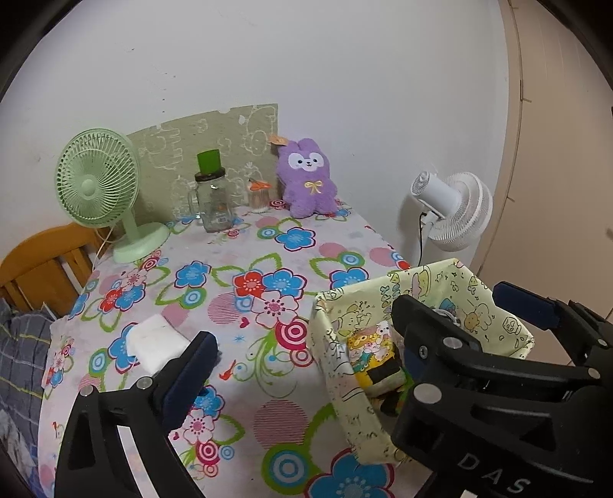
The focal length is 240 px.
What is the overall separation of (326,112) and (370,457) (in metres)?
0.723

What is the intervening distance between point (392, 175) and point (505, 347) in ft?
2.282

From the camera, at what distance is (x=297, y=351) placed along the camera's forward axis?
282mm

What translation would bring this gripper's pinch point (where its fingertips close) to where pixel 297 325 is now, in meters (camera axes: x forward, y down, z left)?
(0.183, 0.043, 0.015)

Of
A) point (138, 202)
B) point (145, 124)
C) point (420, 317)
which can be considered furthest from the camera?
point (138, 202)

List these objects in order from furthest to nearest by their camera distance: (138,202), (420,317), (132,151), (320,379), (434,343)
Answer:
(138,202) → (132,151) → (320,379) → (420,317) → (434,343)

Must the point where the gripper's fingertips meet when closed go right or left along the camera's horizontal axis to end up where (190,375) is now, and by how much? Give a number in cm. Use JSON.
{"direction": "left", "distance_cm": 4.9}

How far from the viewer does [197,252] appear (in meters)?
0.462

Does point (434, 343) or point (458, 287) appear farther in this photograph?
point (458, 287)

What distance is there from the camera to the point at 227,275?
0.401 m

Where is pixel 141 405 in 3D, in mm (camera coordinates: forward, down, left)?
(54, 46, 56)

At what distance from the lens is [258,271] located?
409 millimetres

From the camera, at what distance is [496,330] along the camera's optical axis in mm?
197

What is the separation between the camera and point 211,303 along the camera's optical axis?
346mm

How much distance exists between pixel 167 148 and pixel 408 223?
0.890 m

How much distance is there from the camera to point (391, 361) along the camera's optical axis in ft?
0.651

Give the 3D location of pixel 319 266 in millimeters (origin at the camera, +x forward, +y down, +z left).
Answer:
(416, -3, -18)

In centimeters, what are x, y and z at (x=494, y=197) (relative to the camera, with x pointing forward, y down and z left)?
(88.5, -36.0, -94.3)

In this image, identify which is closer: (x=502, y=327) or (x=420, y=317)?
(x=420, y=317)

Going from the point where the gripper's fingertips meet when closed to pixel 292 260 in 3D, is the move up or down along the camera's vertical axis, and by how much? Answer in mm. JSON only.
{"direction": "up", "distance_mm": 48}

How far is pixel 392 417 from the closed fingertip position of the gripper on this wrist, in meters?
0.137

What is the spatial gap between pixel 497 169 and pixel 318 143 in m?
0.962

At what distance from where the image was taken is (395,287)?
242mm

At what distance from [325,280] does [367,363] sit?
19.1 centimetres

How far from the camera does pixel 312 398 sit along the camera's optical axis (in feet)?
0.757

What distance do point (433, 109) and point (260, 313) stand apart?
2.829 ft
